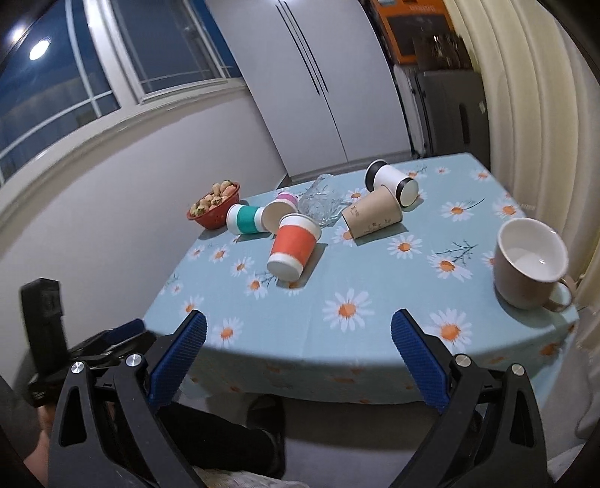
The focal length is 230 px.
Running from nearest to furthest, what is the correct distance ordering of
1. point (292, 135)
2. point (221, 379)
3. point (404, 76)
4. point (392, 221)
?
point (392, 221), point (221, 379), point (404, 76), point (292, 135)

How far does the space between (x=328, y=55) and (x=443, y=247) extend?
154.2 centimetres

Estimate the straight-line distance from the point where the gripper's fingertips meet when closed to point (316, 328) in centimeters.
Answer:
16.7

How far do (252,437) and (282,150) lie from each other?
5.911ft

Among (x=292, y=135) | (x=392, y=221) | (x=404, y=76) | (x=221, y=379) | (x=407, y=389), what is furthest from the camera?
(x=292, y=135)

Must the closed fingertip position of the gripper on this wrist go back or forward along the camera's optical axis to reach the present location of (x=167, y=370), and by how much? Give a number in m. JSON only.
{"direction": "back", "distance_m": 0.060}

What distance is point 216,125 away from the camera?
3.742ft

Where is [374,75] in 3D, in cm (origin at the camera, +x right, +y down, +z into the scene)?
(51.5, -116.4, 114.9)

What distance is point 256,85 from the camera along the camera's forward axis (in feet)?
4.523

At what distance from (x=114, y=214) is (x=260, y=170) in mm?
1089

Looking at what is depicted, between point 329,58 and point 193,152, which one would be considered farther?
point 329,58

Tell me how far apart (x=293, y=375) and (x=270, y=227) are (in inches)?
11.48

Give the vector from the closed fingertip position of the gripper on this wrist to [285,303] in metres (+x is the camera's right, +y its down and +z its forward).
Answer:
(-0.017, 0.043, 0.205)

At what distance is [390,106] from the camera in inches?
49.97

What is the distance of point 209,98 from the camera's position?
1080 millimetres

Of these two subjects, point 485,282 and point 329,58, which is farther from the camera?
point 329,58

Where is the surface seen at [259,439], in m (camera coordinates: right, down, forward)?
(-0.090, 0.459, 0.412)

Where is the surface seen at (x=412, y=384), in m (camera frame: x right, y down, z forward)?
(0.156, 0.181, 0.244)

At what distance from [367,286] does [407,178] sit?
0.701 ft

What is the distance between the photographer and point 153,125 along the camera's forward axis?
754 millimetres

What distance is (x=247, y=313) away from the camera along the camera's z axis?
34.8 cm

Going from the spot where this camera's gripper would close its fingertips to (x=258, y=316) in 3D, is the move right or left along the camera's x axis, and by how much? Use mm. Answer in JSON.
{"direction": "left", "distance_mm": 60}

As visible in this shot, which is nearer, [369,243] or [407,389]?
[407,389]

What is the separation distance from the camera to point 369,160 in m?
1.600

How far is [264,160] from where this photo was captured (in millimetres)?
1609

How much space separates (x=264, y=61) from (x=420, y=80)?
1080 millimetres

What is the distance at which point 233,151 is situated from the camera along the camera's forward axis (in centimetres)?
127.7
